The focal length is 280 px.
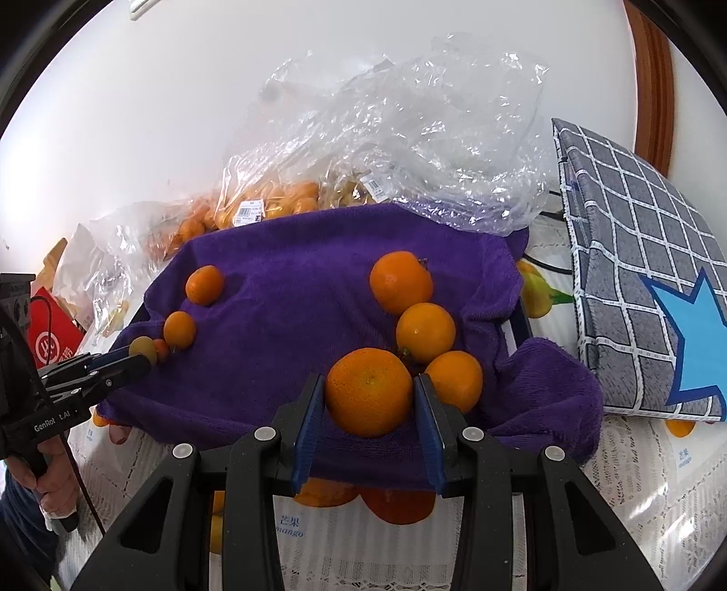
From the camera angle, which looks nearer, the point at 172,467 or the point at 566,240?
the point at 172,467

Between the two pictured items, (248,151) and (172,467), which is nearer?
(172,467)

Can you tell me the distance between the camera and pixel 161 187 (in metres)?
0.406

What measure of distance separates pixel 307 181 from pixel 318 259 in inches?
5.43

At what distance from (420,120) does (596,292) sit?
0.220 meters

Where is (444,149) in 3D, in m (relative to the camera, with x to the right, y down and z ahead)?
(0.072, -0.152, 0.228)

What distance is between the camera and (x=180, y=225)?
33.4 centimetres

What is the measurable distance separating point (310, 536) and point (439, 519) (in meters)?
0.066

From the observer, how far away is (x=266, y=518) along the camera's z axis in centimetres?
4.7

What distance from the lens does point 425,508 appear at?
0.110 meters

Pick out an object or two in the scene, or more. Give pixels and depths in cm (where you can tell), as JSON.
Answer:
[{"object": "purple towel", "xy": [291, 328], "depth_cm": 20.0}, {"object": "blue star", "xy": [645, 282]}]

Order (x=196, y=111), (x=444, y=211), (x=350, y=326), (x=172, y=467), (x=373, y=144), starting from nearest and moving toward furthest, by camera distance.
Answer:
(x=172, y=467) < (x=350, y=326) < (x=444, y=211) < (x=373, y=144) < (x=196, y=111)

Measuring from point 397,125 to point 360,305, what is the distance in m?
0.194

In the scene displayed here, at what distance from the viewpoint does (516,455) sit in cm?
6.9

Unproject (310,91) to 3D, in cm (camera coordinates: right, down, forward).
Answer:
(-7.4, -27.5, 26.8)

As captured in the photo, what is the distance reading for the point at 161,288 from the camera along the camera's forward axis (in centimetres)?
23.8

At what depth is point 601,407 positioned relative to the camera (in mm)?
97

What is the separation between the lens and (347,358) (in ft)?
0.387
